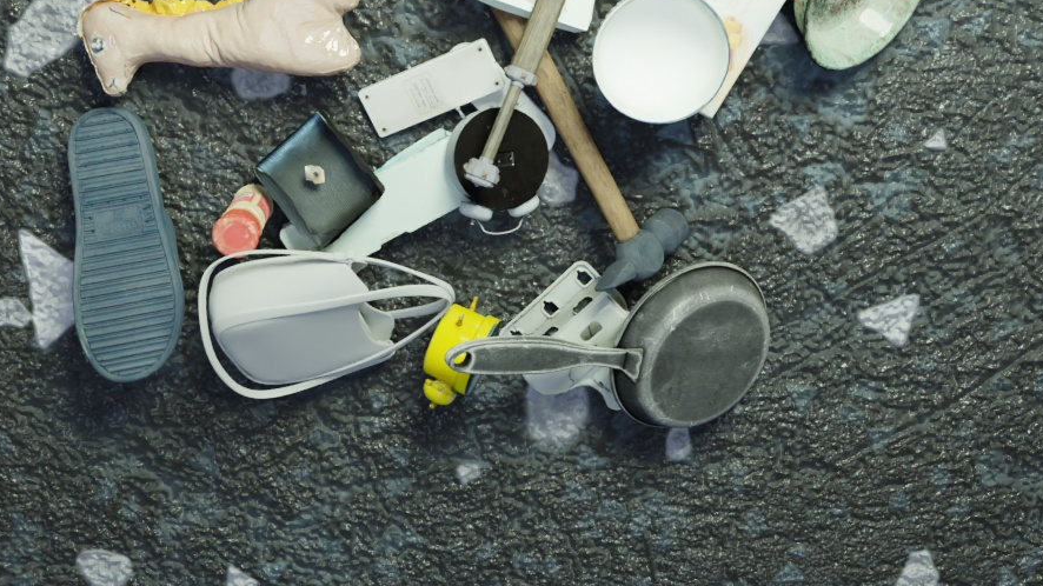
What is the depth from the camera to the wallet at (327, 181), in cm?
103.0
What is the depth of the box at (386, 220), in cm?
105.6
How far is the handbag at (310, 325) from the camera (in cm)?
102.4
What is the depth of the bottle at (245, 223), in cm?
102.4
